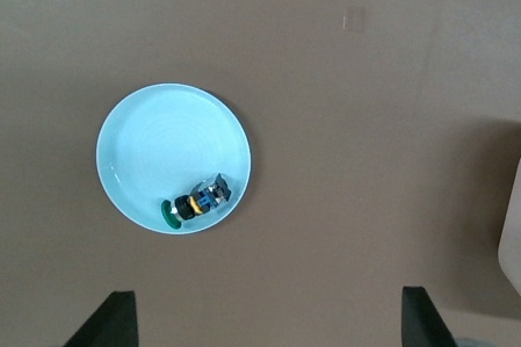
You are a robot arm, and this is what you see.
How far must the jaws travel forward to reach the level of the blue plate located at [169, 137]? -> 39 cm
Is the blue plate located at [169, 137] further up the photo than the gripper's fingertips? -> yes
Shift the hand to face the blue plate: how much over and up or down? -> left: 15 cm, then up: 2 cm
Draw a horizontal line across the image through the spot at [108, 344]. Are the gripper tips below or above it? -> above
